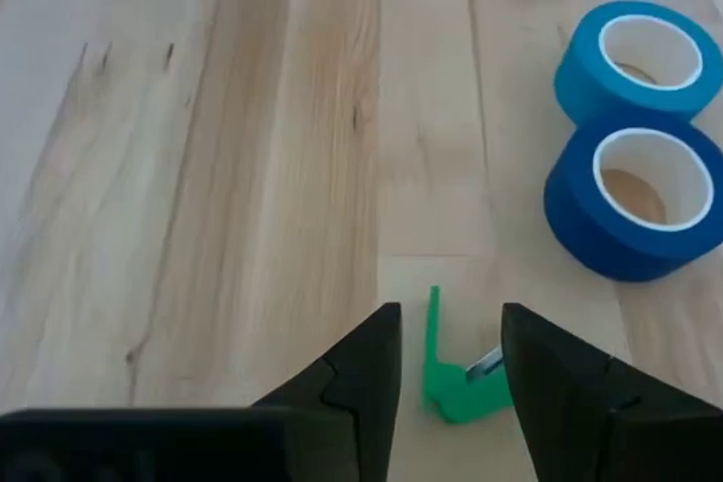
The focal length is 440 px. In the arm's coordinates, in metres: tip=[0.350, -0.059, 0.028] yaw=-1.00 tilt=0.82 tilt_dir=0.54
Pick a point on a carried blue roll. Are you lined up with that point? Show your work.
Carried blue roll: pixel (643, 62)
Spot straight below the gripper: (442, 353)
Offset right in the image ≈ 0.098 m
Offset up in the image ≈ 0.136 m
Image right, in the arm's axes = (cos(yaw), sin(yaw)) = (cos(-1.00), sin(-1.00)) = (0.540, -0.841)
Image up, in the arm's axes = (-sin(yaw), cos(yaw)) = (0.841, 0.540)
Move = offset right × image right + offset up × image up = 0.098 × (0.540, -0.841) + 0.136 × (0.841, 0.540) = (0.167, -0.009) m
New position = tip + move = (0.350, -0.059) + (0.167, -0.009) = (0.517, -0.068) m
Length of the move = √(0.167² + (-0.009)²) = 0.167 m
Lined up (within 0.02 m)? 0.167 ≥ 0.02, so no
